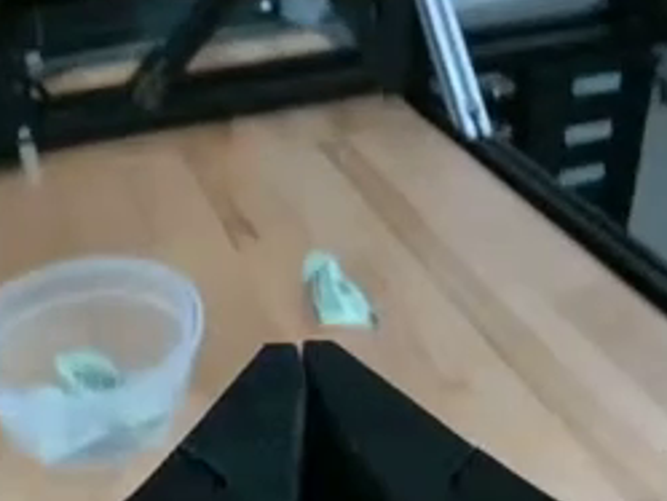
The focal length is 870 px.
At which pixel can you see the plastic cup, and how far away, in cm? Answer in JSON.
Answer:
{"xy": [79, 360], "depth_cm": 40.4}

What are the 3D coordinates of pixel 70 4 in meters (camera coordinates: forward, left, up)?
(0.949, 0.299, 0.280)

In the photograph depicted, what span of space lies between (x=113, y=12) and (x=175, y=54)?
1.230 ft

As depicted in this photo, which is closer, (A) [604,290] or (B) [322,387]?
(B) [322,387]

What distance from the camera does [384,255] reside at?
51.1 centimetres

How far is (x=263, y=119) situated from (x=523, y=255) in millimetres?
261

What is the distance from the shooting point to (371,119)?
2.231 feet

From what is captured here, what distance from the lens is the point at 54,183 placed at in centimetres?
59.8

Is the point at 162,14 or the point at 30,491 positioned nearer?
the point at 30,491

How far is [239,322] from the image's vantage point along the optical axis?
0.46 meters

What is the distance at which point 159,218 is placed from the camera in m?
0.55

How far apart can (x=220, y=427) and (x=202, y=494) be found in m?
0.01

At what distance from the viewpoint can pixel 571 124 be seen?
2.594 feet

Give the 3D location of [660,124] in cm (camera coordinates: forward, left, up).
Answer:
(262.6, -92.3, 36.3)

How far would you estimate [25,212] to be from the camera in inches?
22.04

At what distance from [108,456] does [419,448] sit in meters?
0.31

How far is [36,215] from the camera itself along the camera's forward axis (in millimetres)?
556

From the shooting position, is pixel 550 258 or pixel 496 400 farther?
pixel 550 258
